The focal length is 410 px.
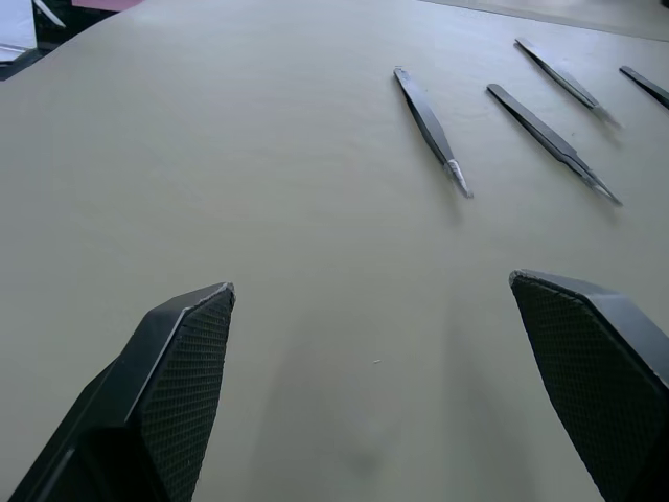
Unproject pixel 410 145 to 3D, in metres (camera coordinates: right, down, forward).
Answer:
(0.033, -0.046, 0.181)

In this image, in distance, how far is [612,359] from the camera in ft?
0.213

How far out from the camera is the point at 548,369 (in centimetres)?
8.6

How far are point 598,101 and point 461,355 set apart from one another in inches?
7.18

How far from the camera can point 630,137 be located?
195 millimetres

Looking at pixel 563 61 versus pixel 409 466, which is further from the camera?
pixel 563 61

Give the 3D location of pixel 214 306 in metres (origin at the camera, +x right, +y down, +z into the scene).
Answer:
(-0.025, 0.012, 0.085)

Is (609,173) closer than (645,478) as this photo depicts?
No

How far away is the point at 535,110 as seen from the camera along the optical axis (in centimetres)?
20.6

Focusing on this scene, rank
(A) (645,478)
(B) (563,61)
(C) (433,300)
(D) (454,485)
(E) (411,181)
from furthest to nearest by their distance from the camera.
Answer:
(B) (563,61)
(E) (411,181)
(C) (433,300)
(D) (454,485)
(A) (645,478)

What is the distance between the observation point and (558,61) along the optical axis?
0.245 metres

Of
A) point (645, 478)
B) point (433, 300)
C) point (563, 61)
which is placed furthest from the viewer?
point (563, 61)

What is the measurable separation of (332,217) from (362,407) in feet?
0.226

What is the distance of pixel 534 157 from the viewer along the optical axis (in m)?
0.183

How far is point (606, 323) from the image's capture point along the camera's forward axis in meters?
0.066

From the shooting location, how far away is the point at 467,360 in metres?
0.114

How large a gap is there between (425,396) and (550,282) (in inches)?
1.79

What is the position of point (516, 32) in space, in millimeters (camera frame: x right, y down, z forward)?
(122, -145, 272)

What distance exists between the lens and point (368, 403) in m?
0.107

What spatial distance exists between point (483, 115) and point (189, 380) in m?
0.188

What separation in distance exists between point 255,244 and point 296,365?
1.82 inches

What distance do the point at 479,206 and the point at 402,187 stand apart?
30mm

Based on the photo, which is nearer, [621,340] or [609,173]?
[621,340]
